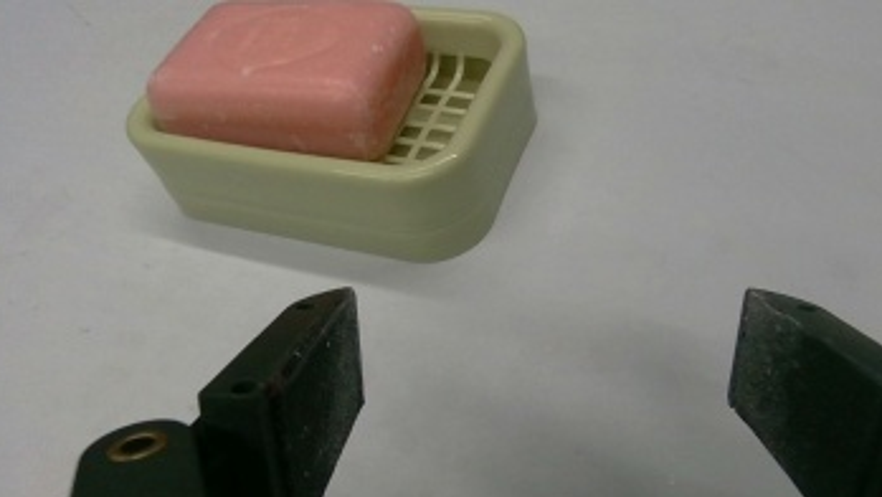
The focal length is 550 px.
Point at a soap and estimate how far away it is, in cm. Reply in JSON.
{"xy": [285, 77], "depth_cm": 16.0}
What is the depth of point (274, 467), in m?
0.068
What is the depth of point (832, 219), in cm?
16.3
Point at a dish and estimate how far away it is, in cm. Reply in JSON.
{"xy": [472, 166], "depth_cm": 15.5}
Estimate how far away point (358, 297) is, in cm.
16.7
